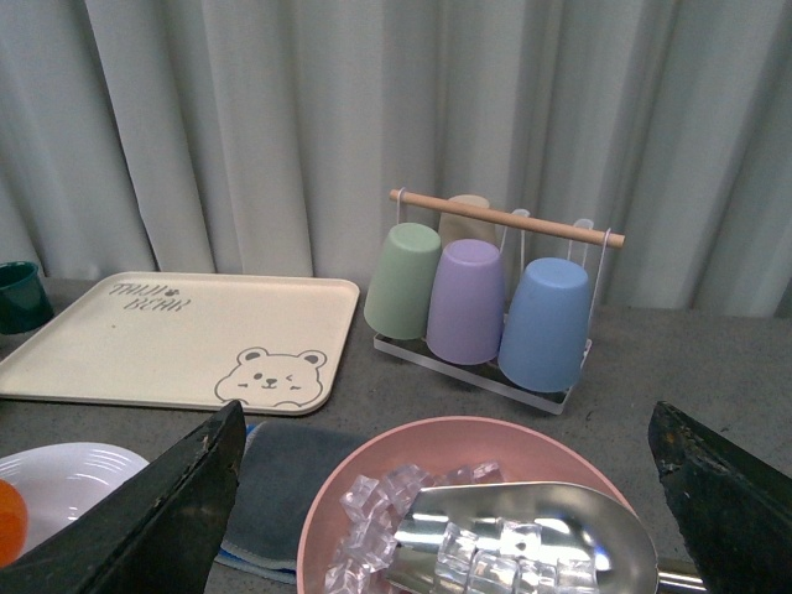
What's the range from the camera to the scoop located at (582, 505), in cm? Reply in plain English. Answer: Seen from the camera, the scoop located at (582, 505) lies at a depth of 28.8 cm.
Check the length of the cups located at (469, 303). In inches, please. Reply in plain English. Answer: The overall length of the cups located at (469, 303) works out to 4.8 in.
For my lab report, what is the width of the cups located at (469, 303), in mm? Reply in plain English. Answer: The cups located at (469, 303) is approximately 68 mm in width.
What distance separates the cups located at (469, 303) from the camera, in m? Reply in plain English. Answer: The distance from the camera to the cups located at (469, 303) is 0.456 m.
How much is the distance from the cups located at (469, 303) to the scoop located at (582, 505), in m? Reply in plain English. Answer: The distance of the cups located at (469, 303) from the scoop located at (582, 505) is about 0.210 m.
